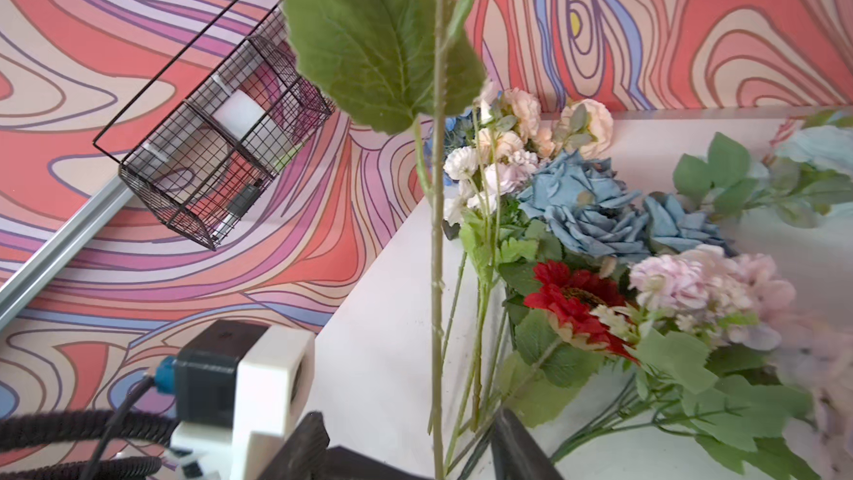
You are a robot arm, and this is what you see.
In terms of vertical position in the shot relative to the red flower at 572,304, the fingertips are further down.
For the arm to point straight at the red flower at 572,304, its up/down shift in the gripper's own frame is 5.9 centimeters down.
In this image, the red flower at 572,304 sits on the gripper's right.
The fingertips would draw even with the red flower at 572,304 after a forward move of 13.1 centimeters.
